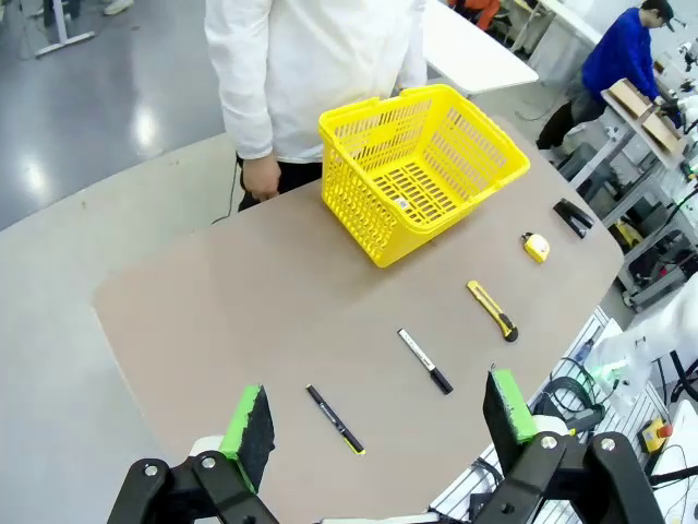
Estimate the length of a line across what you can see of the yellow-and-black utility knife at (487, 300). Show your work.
Actual size: about 14.3 cm
Edge pixels: (472, 280), (515, 339)
Size in the image = sqrt((515 - 472)^2 + (339 - 280)^2) = 73 px
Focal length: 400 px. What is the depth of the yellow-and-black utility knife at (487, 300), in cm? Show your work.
Depth = focal length * actual size / size in the image = 400 * 14.3 / 73 = 78.4 cm
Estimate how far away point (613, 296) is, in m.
2.159
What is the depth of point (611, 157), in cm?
216.0
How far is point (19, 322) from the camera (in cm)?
120.6
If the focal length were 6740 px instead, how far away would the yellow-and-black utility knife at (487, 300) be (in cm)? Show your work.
Depth = focal length * actual size / size in the image = 6740 * 14.3 / 73 = 1320.3 cm
